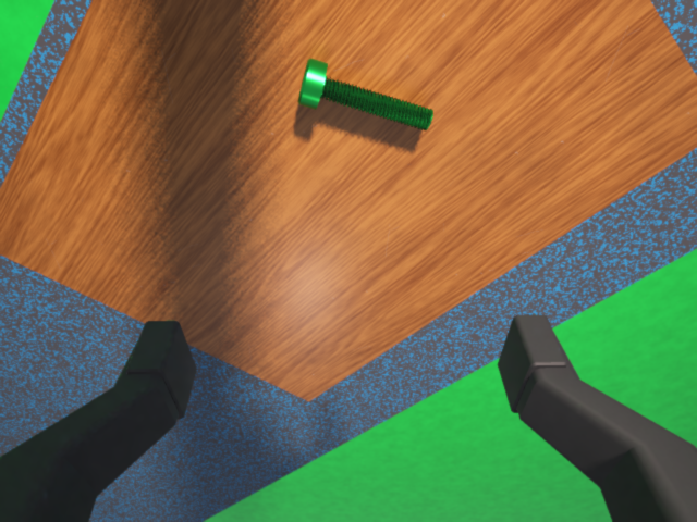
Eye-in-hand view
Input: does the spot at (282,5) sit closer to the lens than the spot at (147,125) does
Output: Yes
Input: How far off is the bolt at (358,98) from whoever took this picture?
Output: The bolt at (358,98) lies at roughly 31.2 cm from the camera.
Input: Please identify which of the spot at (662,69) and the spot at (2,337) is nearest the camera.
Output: Between the spot at (662,69) and the spot at (2,337), the one more in the foreground is the spot at (662,69).
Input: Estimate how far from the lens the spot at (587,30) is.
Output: The camera sees the spot at (587,30) at a depth of 30.5 cm.
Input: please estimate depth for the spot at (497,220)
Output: The range from the camera to the spot at (497,220) is 40.4 cm.
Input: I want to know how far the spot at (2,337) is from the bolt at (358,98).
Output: Going straight from the spot at (2,337) to the bolt at (358,98) covers 47.0 cm.
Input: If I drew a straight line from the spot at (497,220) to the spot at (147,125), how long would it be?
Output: The spot at (497,220) and the spot at (147,125) sit about 29.0 cm from each other.
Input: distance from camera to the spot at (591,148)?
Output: Relative to the camera, the spot at (591,148) sits at a depth of 36.0 cm.
